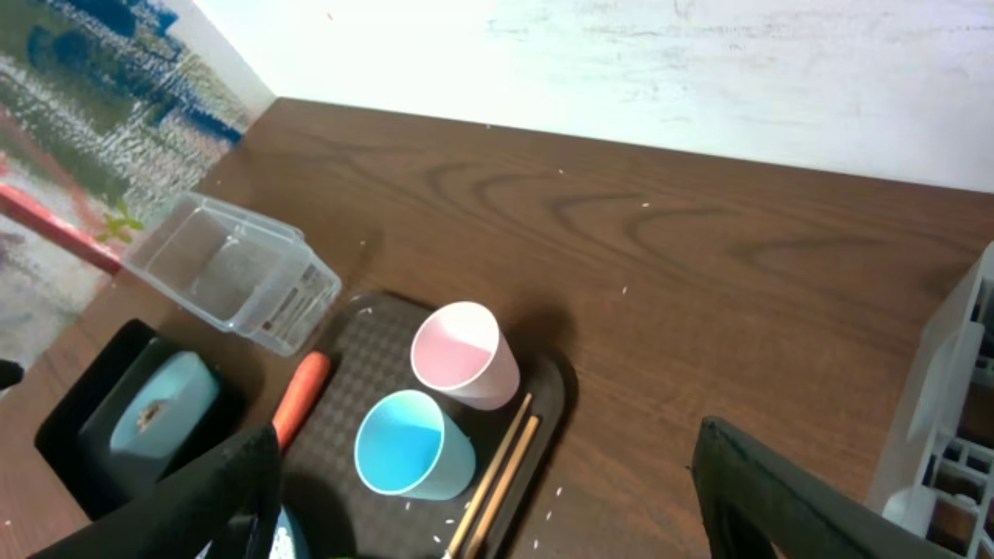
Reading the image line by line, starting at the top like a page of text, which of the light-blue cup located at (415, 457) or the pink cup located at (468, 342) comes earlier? the pink cup
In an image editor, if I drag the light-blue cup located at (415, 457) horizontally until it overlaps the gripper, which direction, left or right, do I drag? right
